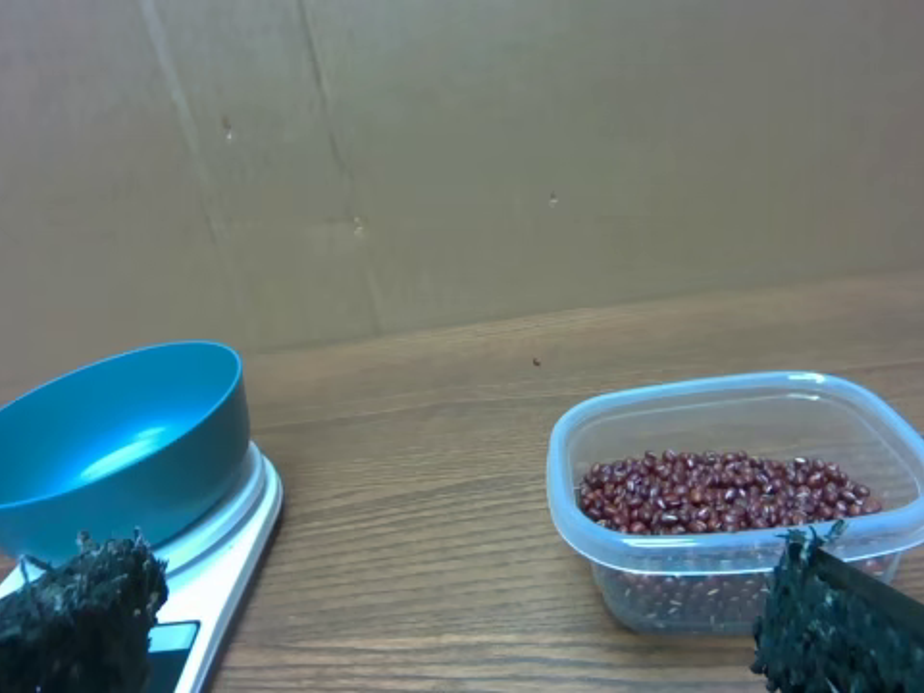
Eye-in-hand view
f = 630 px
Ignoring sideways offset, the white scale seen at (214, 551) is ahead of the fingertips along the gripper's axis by 199 millimeters.
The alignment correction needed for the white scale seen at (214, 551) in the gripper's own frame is 147 millimeters to the left and 182 millimeters down.
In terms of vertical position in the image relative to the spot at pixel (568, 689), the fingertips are further up.
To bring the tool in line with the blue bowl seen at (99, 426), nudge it left.
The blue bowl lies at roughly 422 millimeters from the camera.
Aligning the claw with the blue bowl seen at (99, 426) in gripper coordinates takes 256 millimeters to the left and 155 millimeters down.
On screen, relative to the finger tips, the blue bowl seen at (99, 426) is higher.
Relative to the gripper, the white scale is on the left.
